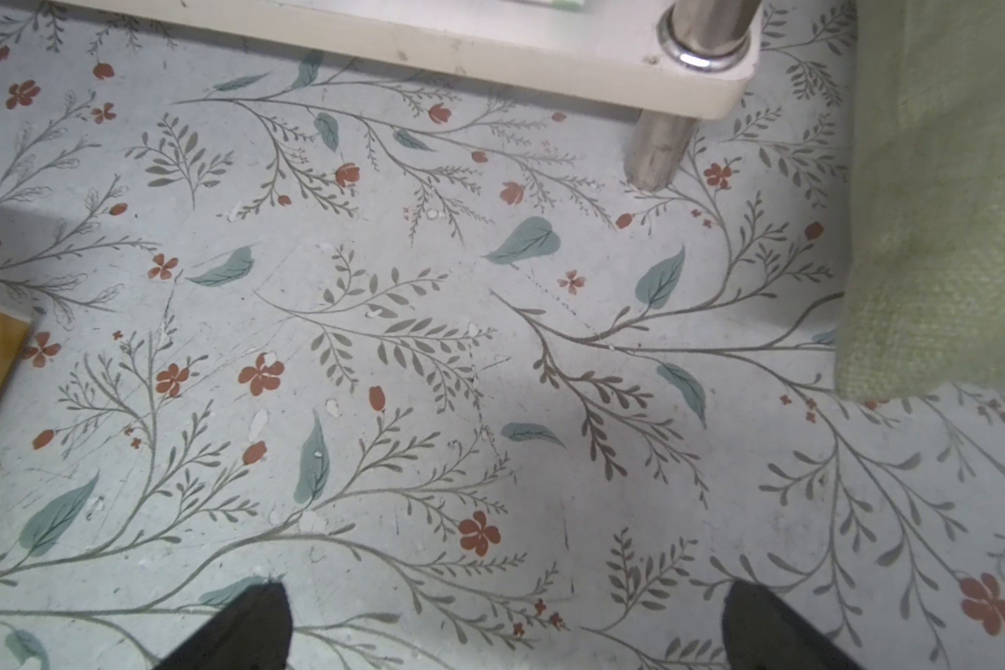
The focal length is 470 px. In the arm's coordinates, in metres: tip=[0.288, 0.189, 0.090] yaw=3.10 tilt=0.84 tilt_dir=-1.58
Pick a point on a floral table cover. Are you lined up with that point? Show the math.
Floral table cover: at (410, 373)
Spot straight below the gripper: (513, 587)
Error right in the picture ≈ -0.042 m
Error up in the picture ≈ 0.073 m
Picture right, in the arm's axes = (cos(yaw), sin(yaw)) = (cos(3.10), sin(3.10)) = (-0.999, 0.042)
Picture up, in the arm's axes = (-sin(yaw), cos(yaw)) = (-0.042, -0.999)
Move = error right × picture right + error up × picture up = -0.042 × (-0.999, 0.042) + 0.073 × (-0.042, -0.999) = (0.039, -0.075) m
New position = tip + move = (0.288, 0.189) + (0.039, -0.075) = (0.327, 0.114) m
Length of the move = √(0.039² + (-0.075)²) = 0.085 m
Lined up (within 0.02 m)? 0.085 ≥ 0.02, so no
